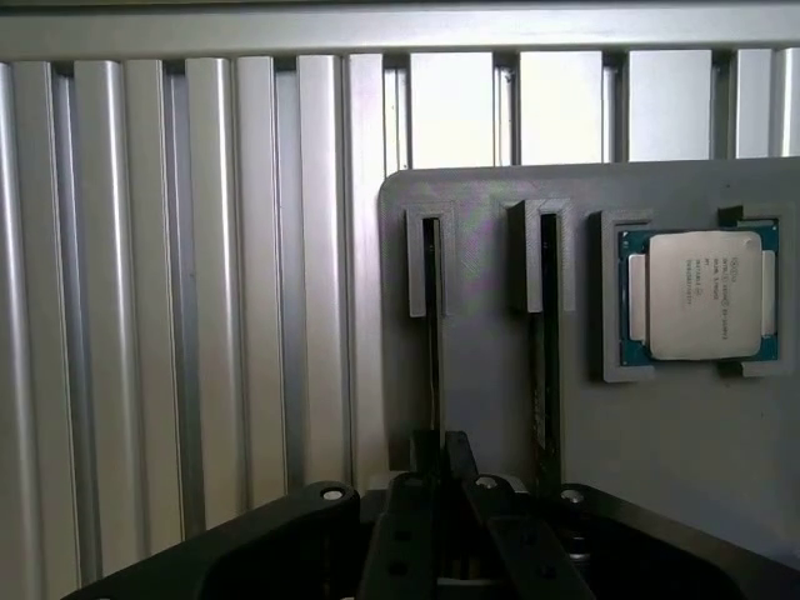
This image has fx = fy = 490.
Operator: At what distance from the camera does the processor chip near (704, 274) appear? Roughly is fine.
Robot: 16 centimetres
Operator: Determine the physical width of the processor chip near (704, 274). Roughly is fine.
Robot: 4 centimetres
